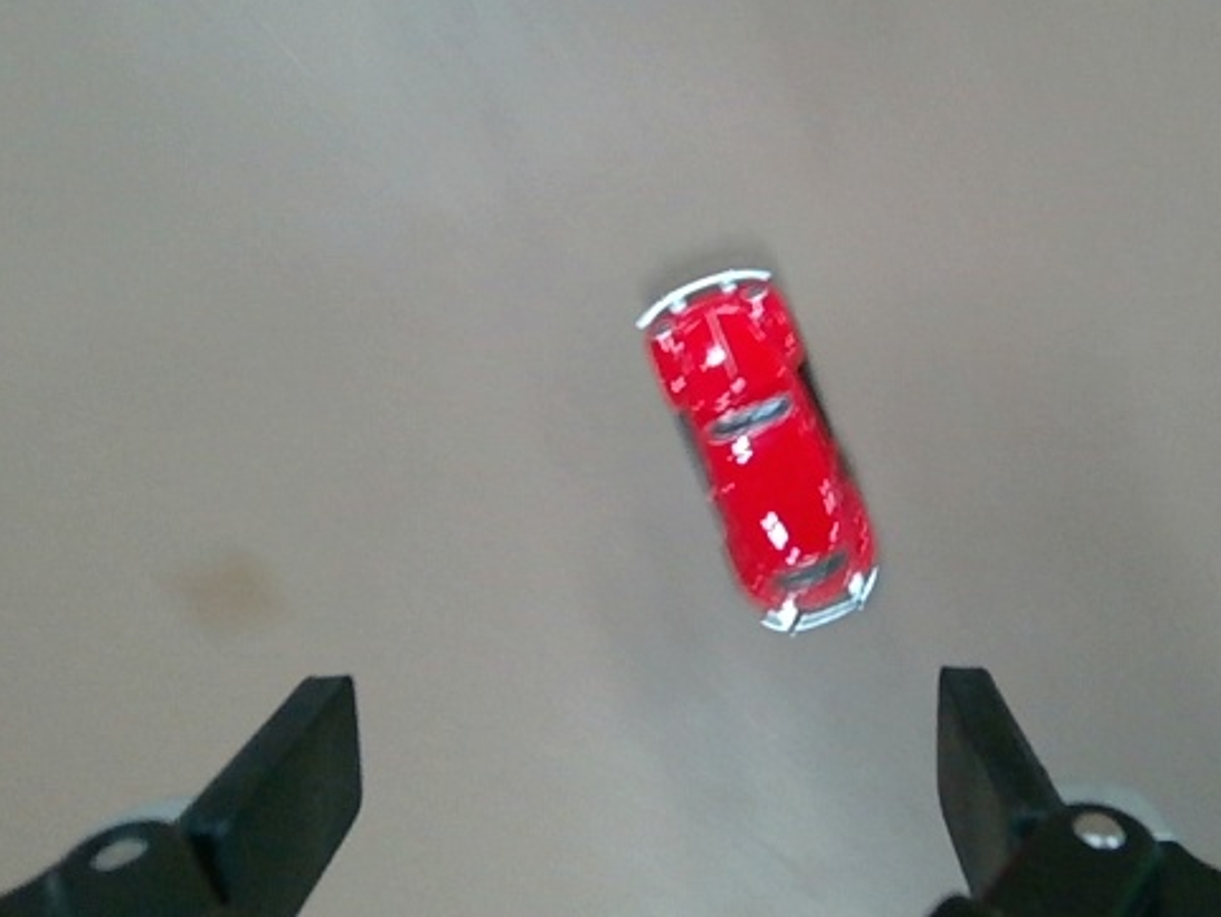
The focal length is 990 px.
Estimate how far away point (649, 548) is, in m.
0.325
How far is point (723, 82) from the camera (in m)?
0.318
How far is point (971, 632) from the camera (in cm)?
33.2
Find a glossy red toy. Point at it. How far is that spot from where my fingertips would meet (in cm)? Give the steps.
Where the fingertips would meet: pixel (653, 691), depth ≈ 16.4 cm
Glossy red toy: pixel (725, 345), depth ≈ 30.2 cm
Ahead = object depth - fingertip depth = 30.2 - 16.4 = 13.8 cm
Right of the fingertips ≈ 1.4 cm
Down from the fingertips ≈ -5.4 cm
Straight-line distance = sqrt(ahead^2 + right^2 + down^2) = sqrt(13.8^2 + 1.4^2 + (-5.4)^2) = 14.9 cm
